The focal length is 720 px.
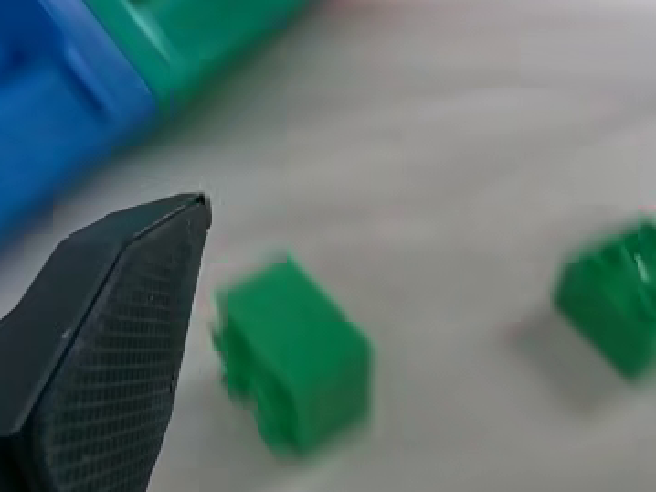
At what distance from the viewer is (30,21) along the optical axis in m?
0.196

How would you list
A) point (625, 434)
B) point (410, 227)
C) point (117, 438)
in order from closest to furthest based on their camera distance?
point (117, 438) → point (625, 434) → point (410, 227)

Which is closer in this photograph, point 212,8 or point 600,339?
point 600,339

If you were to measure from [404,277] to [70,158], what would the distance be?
3.65 inches

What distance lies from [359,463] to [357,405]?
1.4cm

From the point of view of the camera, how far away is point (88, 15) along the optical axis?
19.7cm

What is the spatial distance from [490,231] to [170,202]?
0.439 feet

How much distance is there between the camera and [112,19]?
20.1cm

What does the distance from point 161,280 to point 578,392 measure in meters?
0.123

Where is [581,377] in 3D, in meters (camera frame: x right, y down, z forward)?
(0.063, 0.033, 0.177)

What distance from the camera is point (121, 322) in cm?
7.5

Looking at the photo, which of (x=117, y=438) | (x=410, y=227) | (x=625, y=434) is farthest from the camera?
(x=410, y=227)

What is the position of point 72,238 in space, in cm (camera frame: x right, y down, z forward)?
(-2.8, -0.1, 8.3)

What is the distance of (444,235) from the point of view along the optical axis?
0.690 feet

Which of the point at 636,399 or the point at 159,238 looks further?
the point at 636,399

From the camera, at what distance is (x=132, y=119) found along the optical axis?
0.661ft

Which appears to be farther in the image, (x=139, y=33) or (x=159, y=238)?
(x=139, y=33)

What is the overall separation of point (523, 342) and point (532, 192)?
5.8cm

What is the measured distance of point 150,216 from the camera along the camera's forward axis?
89 mm

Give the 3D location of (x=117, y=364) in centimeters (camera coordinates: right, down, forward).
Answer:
(-2.0, 1.1, 7.4)

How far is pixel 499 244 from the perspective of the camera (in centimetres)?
20.8

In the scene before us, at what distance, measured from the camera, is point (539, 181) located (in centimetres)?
22.5
